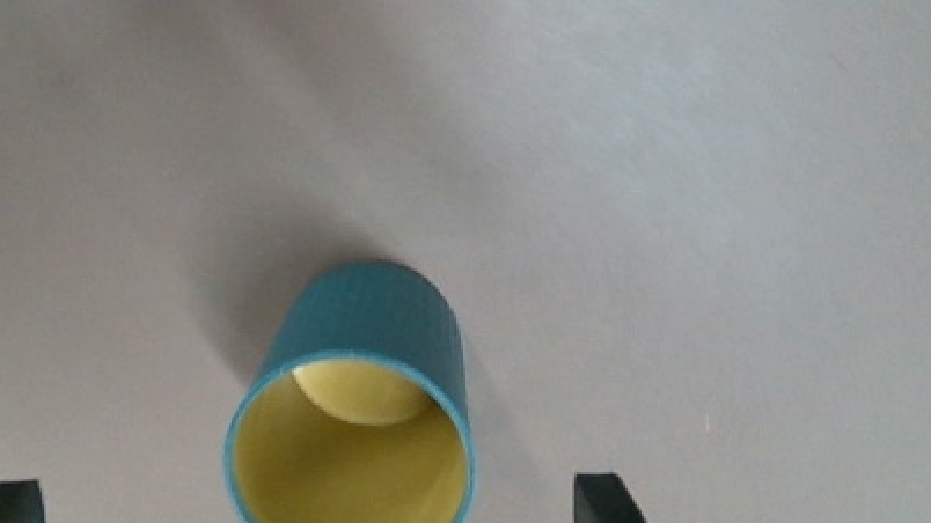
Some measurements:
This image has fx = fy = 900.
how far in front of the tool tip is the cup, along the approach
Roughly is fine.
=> 17 cm
